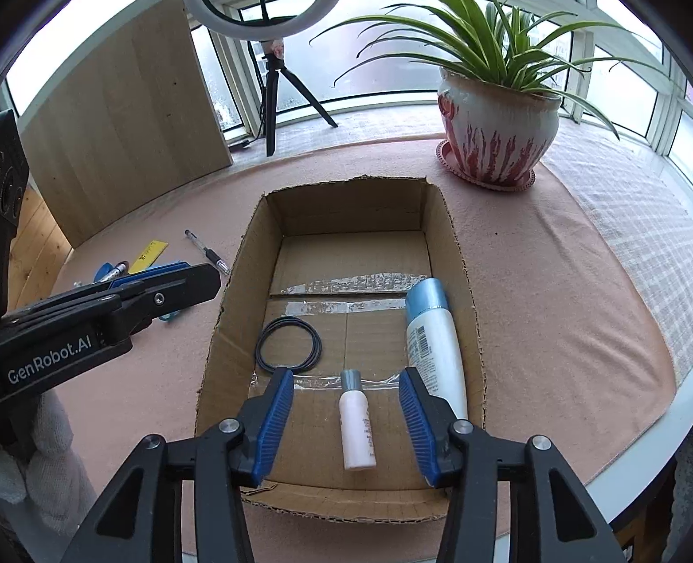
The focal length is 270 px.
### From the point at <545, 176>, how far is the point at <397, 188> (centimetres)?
29.0cm

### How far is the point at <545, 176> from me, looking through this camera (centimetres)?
32.6cm

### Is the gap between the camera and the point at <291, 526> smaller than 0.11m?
Nope

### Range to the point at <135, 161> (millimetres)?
393mm

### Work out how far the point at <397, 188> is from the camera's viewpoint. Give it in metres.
0.245m

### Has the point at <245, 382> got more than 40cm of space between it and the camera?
Nope

